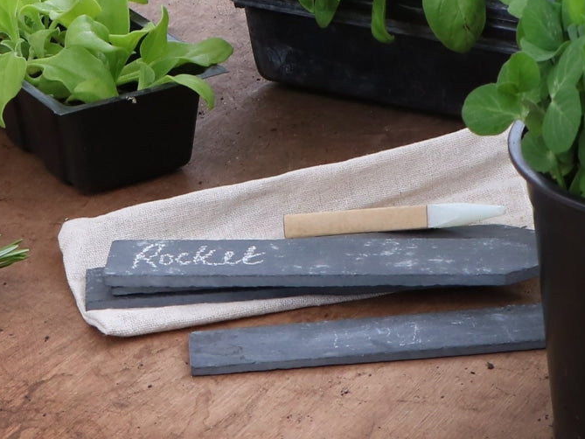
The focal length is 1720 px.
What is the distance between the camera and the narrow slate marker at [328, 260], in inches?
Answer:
Approx. 32.1 inches
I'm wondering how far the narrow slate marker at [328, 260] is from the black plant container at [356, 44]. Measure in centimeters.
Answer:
Approx. 18.3 centimeters
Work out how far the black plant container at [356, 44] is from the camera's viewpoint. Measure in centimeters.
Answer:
Approx. 96.8 centimeters
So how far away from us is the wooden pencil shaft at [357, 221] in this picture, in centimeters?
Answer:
Approx. 83.4 centimeters
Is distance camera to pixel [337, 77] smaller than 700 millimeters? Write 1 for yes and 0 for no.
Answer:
0
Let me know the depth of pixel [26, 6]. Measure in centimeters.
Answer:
Approx. 93.8 centimeters
